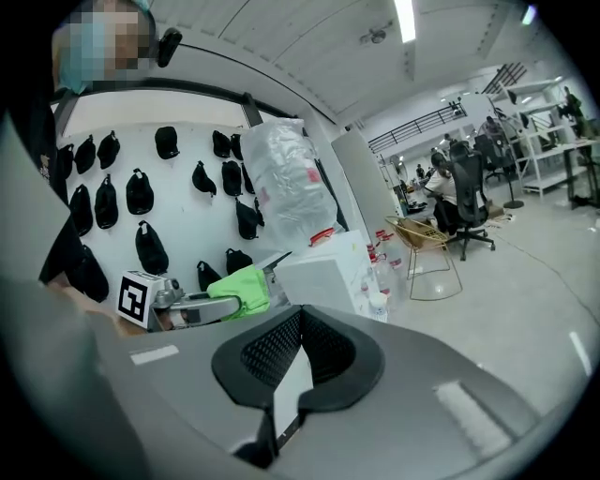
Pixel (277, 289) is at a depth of 43.2 inches.
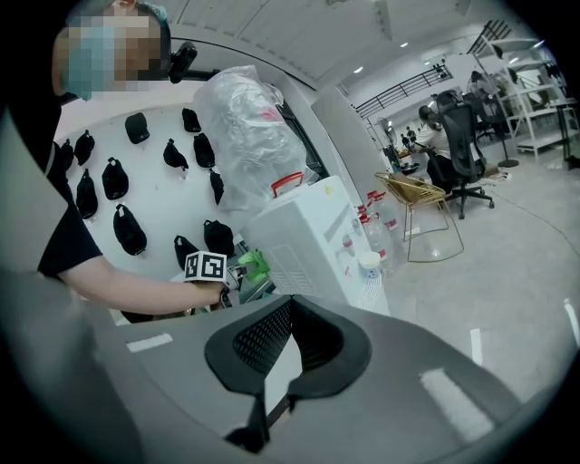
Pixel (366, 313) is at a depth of 2.9 inches.
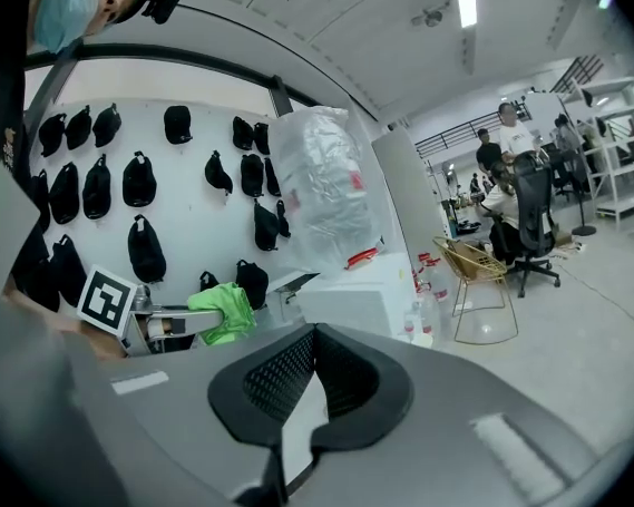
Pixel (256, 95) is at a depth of 41.9 inches.
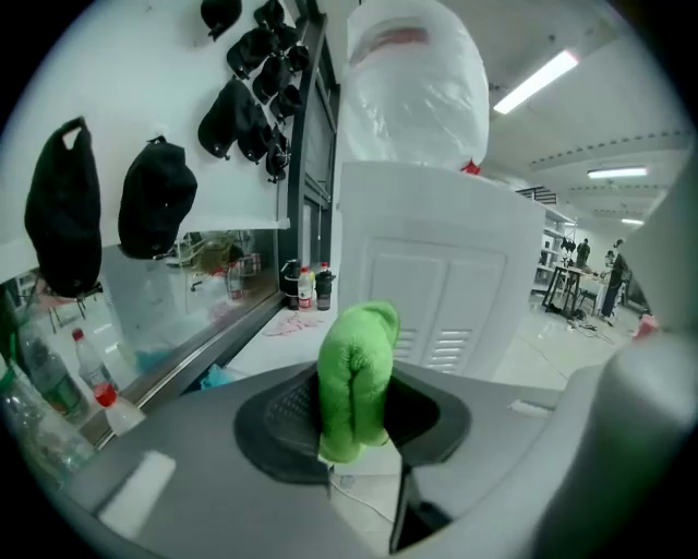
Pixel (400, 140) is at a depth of 6.3 inches.
